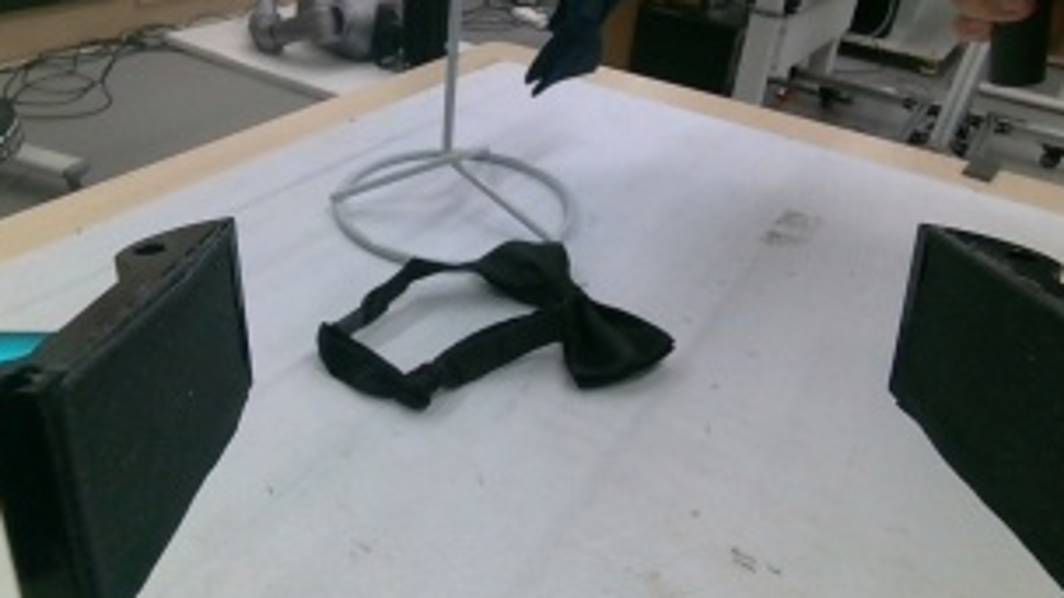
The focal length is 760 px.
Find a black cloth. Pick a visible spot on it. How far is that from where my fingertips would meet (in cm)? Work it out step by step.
Where the fingertips would meet: pixel (558, 270), depth: about 11.4 cm
Black cloth: pixel (614, 344), depth: about 31.9 cm
Ahead = object depth - fingertip depth = 31.9 - 11.4 = 20.5 cm
Right of the fingertips: about 4.1 cm
Down from the fingertips: about 4.5 cm
Distance = sqrt(ahead^2 + right^2 + down^2) = sqrt(20.5^2 + 4.1^2 + 4.5^2) = 21.4 cm
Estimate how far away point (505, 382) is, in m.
0.310
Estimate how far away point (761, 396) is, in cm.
31.4
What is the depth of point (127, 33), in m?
2.636
